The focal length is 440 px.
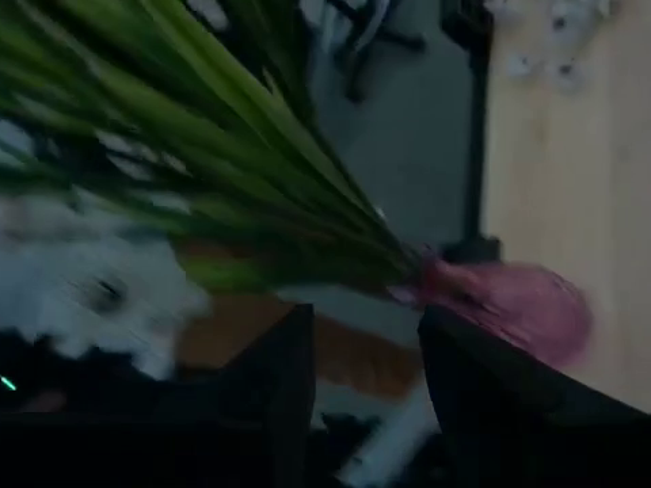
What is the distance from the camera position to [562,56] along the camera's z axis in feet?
1.20

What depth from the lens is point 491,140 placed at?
1.320 ft

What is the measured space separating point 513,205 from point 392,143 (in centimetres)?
142.4

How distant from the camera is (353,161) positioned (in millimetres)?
1919

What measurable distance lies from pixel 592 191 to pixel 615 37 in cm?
12.6

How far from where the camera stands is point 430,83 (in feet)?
5.47

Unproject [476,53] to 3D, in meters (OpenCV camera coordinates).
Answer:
(0.153, -0.193, 0.442)

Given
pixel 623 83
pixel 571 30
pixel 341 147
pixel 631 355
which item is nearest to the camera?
pixel 631 355

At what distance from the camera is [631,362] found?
0.872 feet

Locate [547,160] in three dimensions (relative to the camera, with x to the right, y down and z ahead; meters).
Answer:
(0.178, -0.067, 0.351)

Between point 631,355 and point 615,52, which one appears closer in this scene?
point 631,355

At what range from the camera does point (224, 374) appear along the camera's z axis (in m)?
0.07

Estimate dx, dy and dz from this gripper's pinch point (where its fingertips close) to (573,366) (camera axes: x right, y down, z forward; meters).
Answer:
(0.155, 0.064, 0.184)

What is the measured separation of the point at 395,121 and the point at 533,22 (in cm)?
139.5

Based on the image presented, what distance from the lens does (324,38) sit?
7.958 ft

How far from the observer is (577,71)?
35.1cm

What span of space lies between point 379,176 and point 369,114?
355 mm

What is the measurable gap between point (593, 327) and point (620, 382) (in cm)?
3.8

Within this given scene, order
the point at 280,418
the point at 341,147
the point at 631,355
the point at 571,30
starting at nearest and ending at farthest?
the point at 280,418
the point at 631,355
the point at 571,30
the point at 341,147

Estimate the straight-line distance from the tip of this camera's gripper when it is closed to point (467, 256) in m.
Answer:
0.29

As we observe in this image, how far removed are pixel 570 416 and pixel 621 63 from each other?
364 millimetres

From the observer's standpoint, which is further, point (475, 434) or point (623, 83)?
point (623, 83)

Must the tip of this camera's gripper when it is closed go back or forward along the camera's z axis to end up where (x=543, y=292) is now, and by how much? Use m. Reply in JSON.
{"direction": "forward", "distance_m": 0.186}

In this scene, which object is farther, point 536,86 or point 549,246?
point 536,86

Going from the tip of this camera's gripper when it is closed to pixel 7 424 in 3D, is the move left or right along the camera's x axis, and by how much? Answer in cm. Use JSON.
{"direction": "left", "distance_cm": 3.7}

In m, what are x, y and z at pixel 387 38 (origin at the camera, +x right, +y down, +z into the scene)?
(0.277, -0.922, 1.970)

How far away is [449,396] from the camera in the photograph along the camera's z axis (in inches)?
3.37
